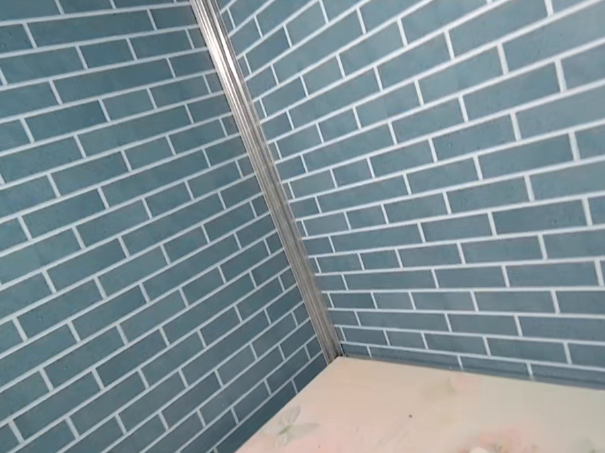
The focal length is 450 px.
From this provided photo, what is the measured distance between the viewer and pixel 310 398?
2.895ft

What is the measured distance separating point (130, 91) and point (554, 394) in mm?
818

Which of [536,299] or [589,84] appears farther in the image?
[536,299]

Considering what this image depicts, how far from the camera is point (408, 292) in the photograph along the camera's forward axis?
0.842 m

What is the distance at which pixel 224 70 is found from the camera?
924 millimetres

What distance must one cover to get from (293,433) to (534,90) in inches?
24.83

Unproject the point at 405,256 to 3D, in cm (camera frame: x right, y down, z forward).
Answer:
(18.4, 5.4, 81.8)

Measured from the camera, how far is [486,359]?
30.77 inches

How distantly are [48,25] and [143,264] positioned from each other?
382 millimetres

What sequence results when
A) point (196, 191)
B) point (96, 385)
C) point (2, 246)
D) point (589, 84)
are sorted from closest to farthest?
1. point (589, 84)
2. point (2, 246)
3. point (96, 385)
4. point (196, 191)

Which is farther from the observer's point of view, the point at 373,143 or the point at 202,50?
the point at 202,50

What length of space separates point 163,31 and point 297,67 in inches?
10.19

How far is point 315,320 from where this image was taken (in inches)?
39.66

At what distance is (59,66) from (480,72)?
2.079 feet

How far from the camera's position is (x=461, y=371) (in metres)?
0.827

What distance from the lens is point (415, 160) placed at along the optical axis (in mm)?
735

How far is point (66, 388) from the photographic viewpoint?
0.673 meters

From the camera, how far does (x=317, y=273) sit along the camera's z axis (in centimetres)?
99.1

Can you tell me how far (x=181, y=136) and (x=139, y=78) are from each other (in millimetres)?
114

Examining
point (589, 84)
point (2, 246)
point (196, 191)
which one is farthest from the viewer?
point (196, 191)

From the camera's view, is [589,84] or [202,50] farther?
[202,50]

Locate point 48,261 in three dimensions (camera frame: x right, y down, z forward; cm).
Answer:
(-38.9, 5.2, 68.2)

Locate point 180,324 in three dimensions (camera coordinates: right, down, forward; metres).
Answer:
(-0.223, 0.170, 0.808)
